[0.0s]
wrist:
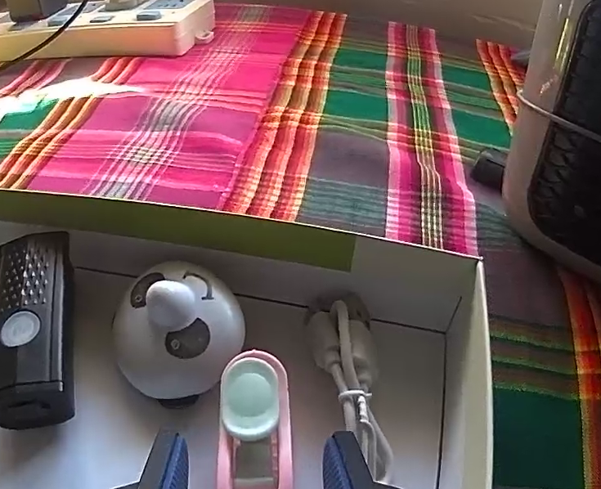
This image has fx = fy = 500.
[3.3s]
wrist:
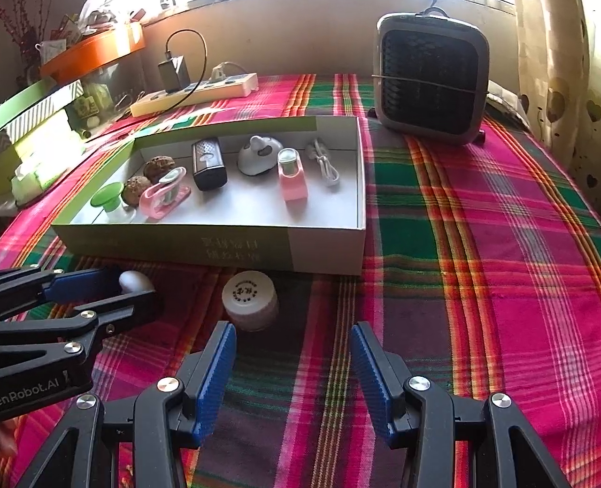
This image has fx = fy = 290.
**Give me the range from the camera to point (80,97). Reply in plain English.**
It's about 18.6 inches away.

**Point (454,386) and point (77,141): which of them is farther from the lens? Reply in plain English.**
That's point (77,141).

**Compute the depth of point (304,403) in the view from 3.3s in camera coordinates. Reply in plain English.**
Maybe 4.5 inches.

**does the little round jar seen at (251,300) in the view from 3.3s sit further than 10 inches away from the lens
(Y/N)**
N

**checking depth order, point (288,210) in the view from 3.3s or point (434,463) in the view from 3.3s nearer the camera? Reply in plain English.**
Point (434,463) in the view from 3.3s is closer to the camera.

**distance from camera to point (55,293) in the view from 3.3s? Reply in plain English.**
It's about 4.9 inches away.

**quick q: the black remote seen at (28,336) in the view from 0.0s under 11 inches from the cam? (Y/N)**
Y

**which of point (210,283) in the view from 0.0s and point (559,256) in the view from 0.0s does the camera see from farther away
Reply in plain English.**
I think point (559,256) in the view from 0.0s.

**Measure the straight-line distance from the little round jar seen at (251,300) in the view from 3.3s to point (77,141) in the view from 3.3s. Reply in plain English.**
I get 18.4 inches.

